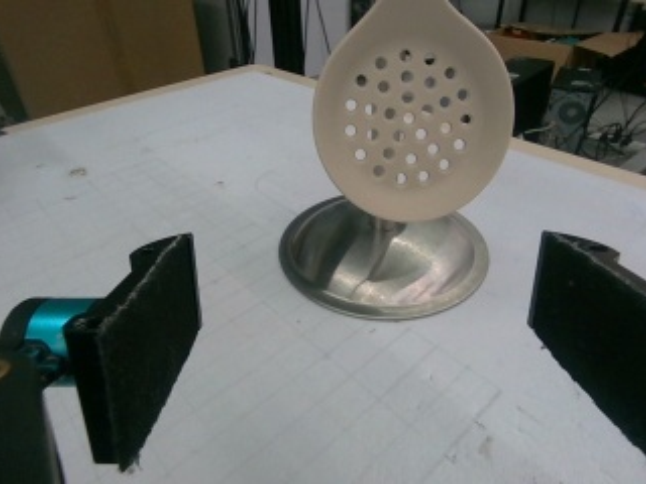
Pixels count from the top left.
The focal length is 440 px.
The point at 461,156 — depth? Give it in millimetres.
Somewhere near 254 mm.
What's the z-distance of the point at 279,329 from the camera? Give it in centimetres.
Close to 25.7 cm.
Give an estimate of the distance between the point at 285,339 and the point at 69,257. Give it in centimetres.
Close to 18.7 cm.
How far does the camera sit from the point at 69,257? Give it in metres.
It's about 0.322 m away.
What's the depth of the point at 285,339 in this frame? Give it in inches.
Approximately 9.8 in.
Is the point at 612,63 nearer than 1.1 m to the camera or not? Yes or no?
No.
